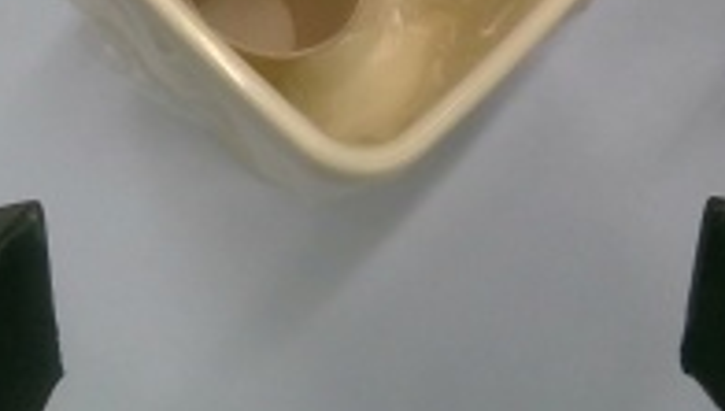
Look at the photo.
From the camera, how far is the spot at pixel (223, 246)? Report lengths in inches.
14.5 in.

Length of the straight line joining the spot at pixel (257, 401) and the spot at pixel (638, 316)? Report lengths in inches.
7.7 in.

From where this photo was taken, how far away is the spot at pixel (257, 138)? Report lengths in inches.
10.4 in.

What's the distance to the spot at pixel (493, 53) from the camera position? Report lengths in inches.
9.8 in.

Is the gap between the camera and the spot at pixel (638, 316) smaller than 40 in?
Yes.

